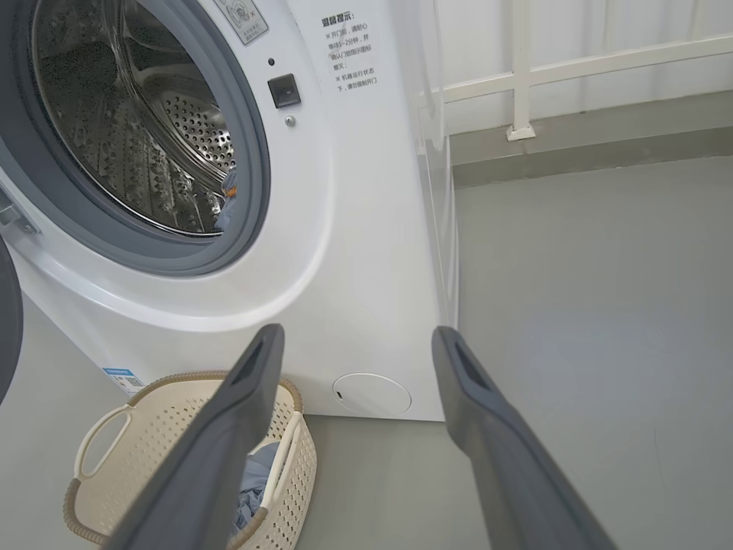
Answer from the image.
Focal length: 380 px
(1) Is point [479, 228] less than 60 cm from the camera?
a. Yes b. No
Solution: b
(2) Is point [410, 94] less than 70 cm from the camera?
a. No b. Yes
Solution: b
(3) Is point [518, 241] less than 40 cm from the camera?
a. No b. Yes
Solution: a
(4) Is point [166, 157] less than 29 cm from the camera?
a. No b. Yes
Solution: a
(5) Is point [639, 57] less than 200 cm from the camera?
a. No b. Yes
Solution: b
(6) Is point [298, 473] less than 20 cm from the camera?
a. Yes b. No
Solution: b
